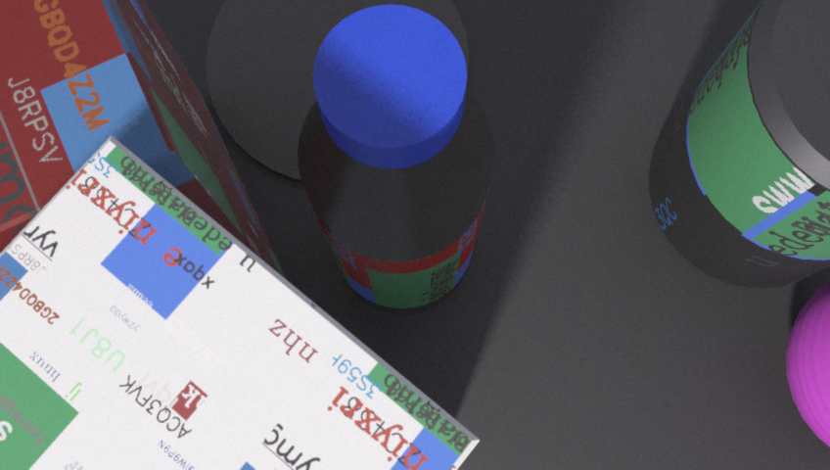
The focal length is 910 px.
Q1. Tell me the distance from the viewpoint to point (194, 192).
A: 26.1 cm
B: 18.1 cm
A1. B

Q2. Report the depth value at the bottle located at (395, 157).
A: 31.7 cm
B: 17.9 cm
C: 56.3 cm
D: 99.9 cm
A2. B

Q3. Give the depth of point (804, 216) relative to the camera.
A: 37.2 cm
B: 24.0 cm
A3. B

Q4. What depth would a depth sensor at the camera report for point (158, 415)?
A: 7.9 cm
B: 12.4 cm
C: 5.1 cm
A4. B

Q5. Calculate the distance from the bottle located at (395, 157) to point (731, 176).
A: 11.9 cm
B: 7.5 cm
A5. A

Q6. Tell me the distance between point (814, 300) and point (804, 216).
A: 5.6 cm
B: 10.7 cm
A6. A

